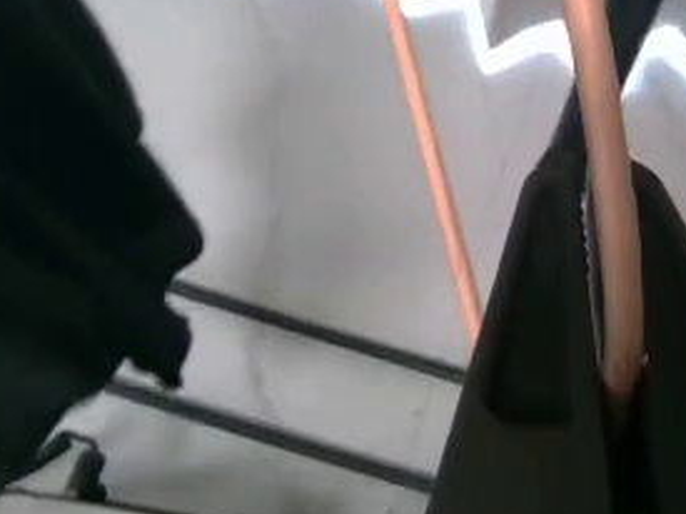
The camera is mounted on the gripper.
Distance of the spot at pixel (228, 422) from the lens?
1.144 m
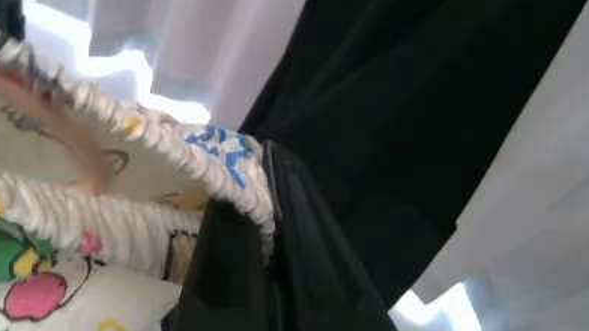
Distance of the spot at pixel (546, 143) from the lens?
1.055 m
